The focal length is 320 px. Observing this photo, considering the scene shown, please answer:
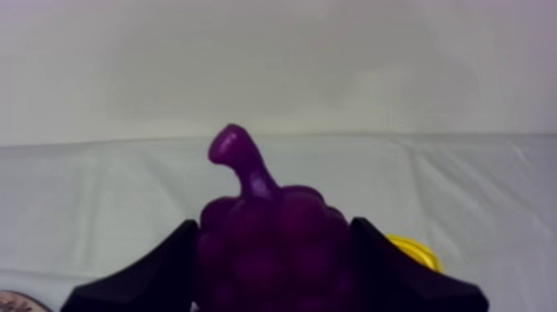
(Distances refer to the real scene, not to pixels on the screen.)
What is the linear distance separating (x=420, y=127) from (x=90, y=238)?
49.7 cm

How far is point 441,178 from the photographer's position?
442mm

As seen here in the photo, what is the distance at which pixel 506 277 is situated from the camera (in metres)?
0.374

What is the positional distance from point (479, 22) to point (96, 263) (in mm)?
549

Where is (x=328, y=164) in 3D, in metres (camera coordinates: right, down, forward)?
(0.055, 0.011, 0.434)

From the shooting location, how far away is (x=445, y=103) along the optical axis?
429 mm

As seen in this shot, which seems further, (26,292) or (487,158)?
(487,158)

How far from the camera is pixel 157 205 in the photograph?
38.2 centimetres

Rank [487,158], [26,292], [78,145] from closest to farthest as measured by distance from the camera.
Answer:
[26,292]
[78,145]
[487,158]

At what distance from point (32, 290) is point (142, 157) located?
0.815ft

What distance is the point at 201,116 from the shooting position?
0.408 metres

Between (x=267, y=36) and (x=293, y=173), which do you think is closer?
(x=267, y=36)

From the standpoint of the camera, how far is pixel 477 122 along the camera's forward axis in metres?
0.472

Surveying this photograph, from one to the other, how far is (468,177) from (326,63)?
29.1 centimetres

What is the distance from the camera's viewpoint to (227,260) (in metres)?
0.099

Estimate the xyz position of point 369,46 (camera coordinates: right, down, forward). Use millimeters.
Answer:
(91, -123, 338)

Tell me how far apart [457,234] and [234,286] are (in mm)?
403

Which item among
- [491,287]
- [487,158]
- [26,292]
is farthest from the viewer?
[487,158]

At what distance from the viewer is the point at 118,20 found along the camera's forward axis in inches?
10.77

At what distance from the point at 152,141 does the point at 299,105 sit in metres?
0.209

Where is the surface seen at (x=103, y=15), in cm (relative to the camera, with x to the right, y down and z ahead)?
(-18.6, -14.3, 26.4)

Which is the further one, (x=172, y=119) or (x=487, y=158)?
(x=487, y=158)

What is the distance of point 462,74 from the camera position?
1.248 feet
